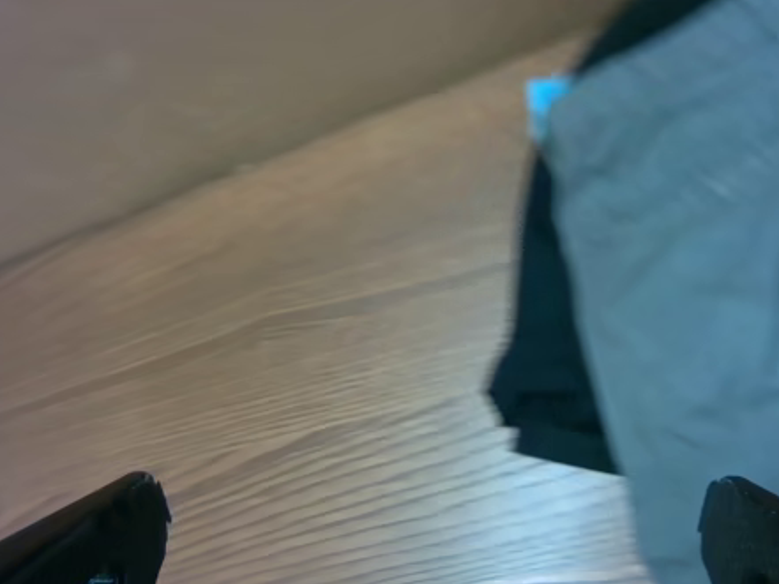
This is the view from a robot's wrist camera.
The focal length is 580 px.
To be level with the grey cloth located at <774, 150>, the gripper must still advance 0.271 metres.
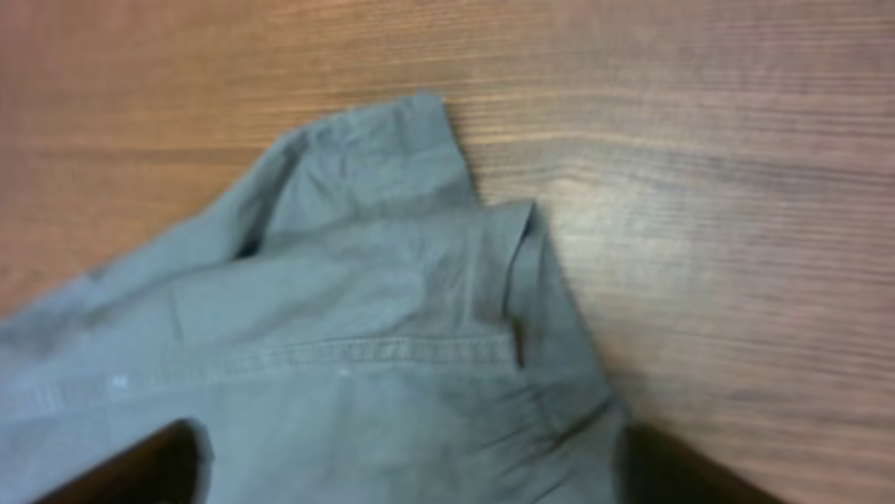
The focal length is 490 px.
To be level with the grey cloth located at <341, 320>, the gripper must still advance 0.136 metres.
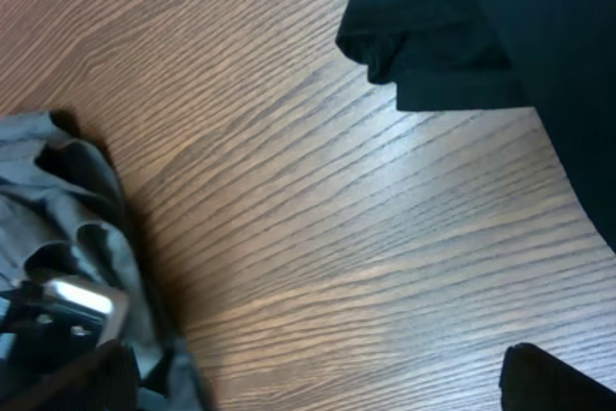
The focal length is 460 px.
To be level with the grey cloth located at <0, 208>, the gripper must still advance 0.198 metres.
